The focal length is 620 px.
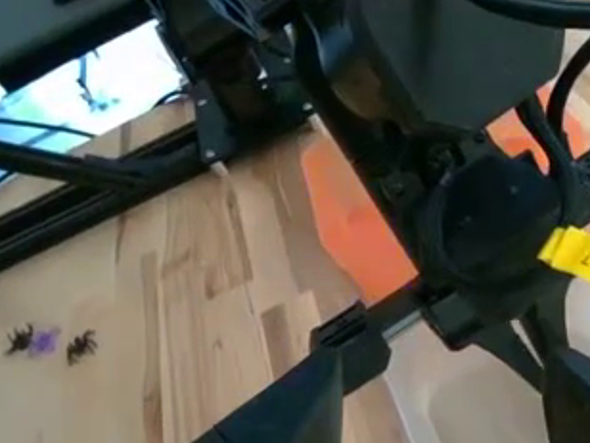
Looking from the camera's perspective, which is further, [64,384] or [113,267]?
[113,267]

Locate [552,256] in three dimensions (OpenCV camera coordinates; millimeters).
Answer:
(92, 12, 210)

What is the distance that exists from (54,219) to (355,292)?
0.373 metres

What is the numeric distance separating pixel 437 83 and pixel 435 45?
1.1 cm

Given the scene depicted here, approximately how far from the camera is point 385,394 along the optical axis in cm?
38.9

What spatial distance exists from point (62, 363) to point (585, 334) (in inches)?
16.63

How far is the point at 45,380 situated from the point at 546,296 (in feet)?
1.439

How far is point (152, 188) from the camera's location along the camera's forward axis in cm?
67.0

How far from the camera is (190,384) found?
46.8cm

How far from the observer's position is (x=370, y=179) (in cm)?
26.1

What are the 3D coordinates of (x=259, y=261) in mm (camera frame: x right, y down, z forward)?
(-27, 34, 531)

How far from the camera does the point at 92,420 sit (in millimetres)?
488

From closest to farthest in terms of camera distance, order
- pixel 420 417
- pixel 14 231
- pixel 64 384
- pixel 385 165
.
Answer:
1. pixel 385 165
2. pixel 420 417
3. pixel 64 384
4. pixel 14 231

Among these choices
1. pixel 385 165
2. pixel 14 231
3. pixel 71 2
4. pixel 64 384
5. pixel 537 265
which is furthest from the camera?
pixel 71 2

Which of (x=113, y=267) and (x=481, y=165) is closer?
(x=481, y=165)

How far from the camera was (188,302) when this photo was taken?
0.535 m

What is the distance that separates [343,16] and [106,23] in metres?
0.870

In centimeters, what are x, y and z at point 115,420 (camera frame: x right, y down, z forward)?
(-13.1, 14.9, 47.7)

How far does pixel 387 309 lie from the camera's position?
0.272 meters

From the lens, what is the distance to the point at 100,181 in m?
0.660

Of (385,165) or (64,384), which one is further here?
(64,384)

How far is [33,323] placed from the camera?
1.997 ft

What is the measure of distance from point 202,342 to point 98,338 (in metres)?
0.110
